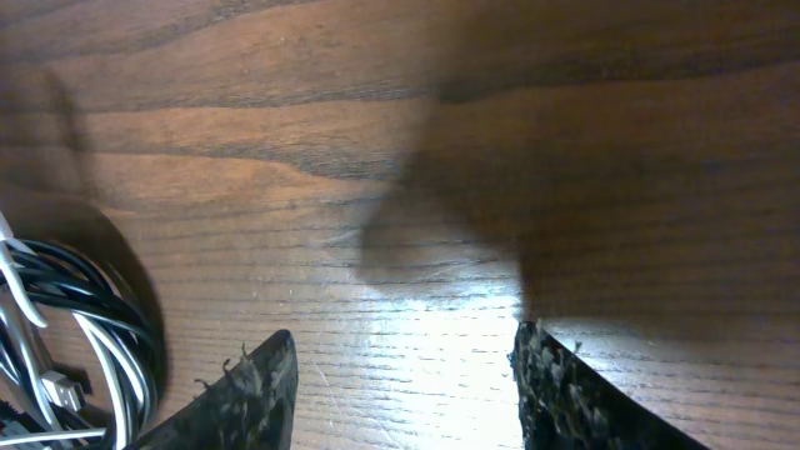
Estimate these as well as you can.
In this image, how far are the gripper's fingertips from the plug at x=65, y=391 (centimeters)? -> Around 17.4 cm to the plug at x=65, y=391.
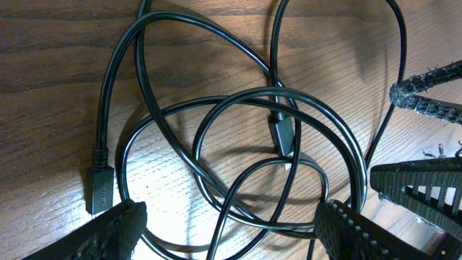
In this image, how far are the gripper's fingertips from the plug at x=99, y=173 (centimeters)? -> Around 6.3 cm to the plug at x=99, y=173.
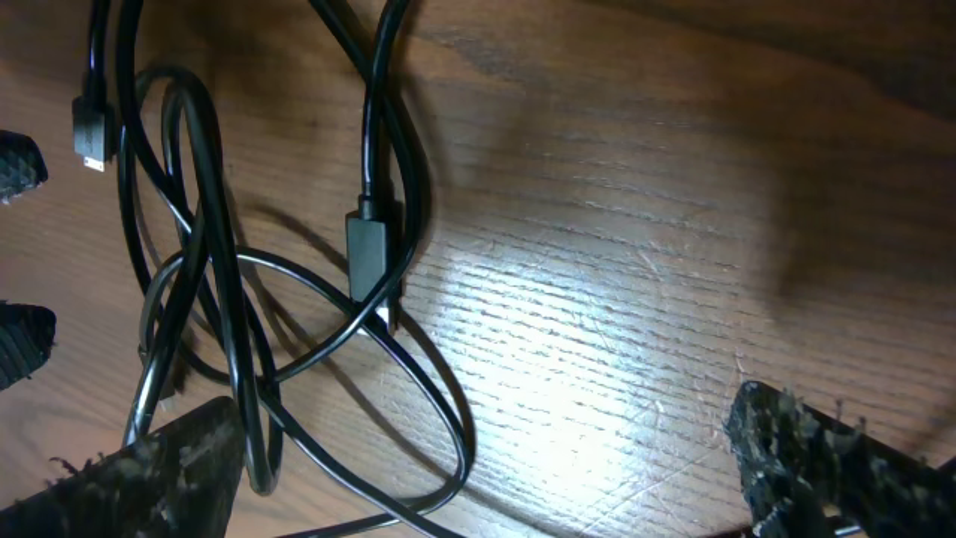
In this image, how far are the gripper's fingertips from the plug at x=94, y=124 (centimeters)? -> Around 16.5 cm to the plug at x=94, y=124.
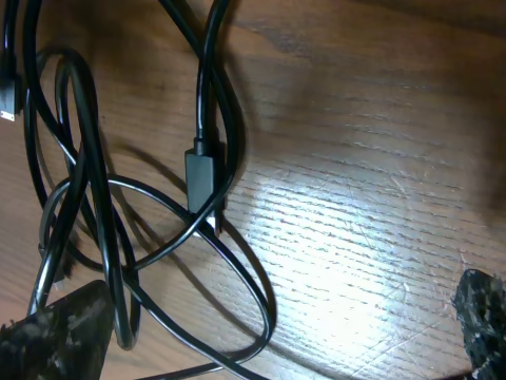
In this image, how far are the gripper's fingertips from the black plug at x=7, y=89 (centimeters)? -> Around 16.5 cm to the black plug at x=7, y=89.
